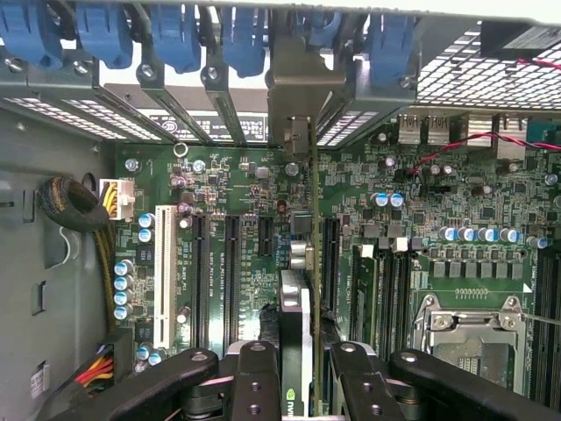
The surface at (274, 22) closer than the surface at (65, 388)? Yes
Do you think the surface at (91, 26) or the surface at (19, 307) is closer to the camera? The surface at (91, 26)
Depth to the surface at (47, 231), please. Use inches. ~6.4 inches
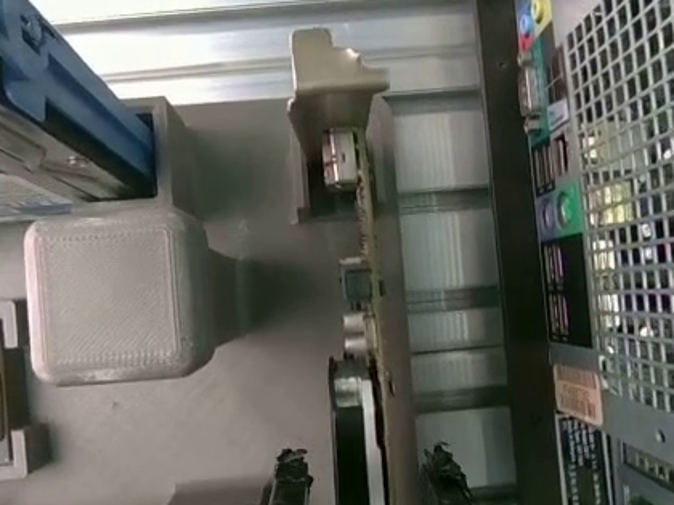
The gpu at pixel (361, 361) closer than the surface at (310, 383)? Yes
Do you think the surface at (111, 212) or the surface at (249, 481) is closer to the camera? The surface at (111, 212)
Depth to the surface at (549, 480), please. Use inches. ~9.1 inches
